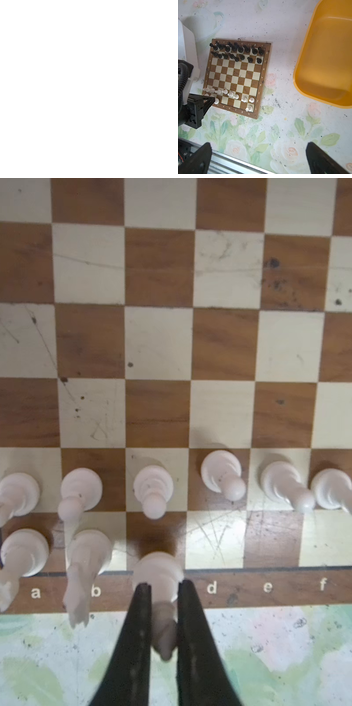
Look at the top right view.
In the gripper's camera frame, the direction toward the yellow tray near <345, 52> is up.
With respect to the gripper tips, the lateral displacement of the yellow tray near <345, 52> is 24 centimeters to the right.
